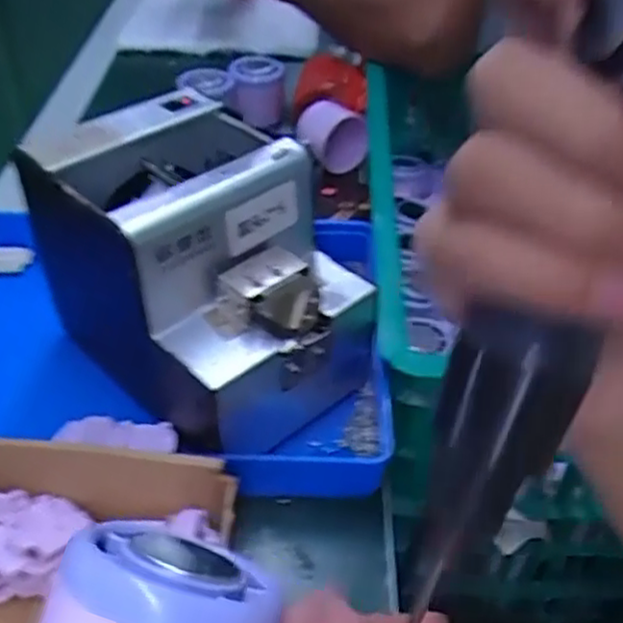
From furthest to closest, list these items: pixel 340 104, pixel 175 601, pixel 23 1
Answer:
pixel 23 1 → pixel 340 104 → pixel 175 601

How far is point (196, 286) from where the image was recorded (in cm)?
39.5

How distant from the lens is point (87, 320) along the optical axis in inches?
18.37

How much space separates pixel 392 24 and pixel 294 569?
48.5 centimetres

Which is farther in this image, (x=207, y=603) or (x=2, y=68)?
(x=2, y=68)

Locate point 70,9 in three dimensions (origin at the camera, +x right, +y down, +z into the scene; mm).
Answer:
(-414, -520, 1235)

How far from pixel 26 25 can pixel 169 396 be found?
112.5 cm

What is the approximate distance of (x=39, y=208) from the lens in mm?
426

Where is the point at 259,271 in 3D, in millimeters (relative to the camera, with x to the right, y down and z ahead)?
(-29, -22, 396)

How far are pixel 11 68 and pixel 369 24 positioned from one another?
0.976 metres

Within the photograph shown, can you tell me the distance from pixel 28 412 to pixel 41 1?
3.190ft

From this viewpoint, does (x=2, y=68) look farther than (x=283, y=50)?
Yes

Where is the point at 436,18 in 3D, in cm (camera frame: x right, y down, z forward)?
(10.3, -24.2, 59.4)

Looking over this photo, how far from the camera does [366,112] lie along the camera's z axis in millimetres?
647

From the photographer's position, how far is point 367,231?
54.5 centimetres

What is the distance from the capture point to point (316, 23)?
2.518 ft

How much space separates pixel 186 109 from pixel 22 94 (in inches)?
45.39

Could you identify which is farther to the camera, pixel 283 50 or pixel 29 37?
pixel 29 37

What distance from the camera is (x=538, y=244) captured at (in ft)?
0.502

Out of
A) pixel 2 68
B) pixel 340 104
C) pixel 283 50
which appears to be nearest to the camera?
pixel 340 104

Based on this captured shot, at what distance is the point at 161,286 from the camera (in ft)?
1.231

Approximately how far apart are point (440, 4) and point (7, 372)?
433mm

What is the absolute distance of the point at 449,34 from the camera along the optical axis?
617 mm
